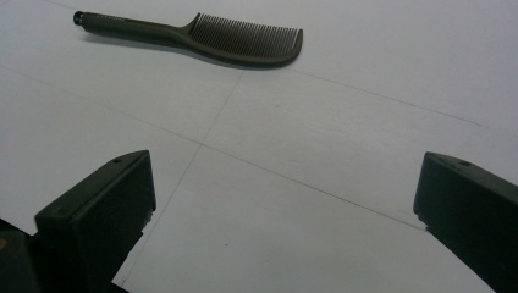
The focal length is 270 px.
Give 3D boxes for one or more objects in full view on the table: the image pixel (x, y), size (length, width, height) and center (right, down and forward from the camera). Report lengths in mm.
- black comb: [238, 43], [214, 52, 19], [-68, -109, 248] mm

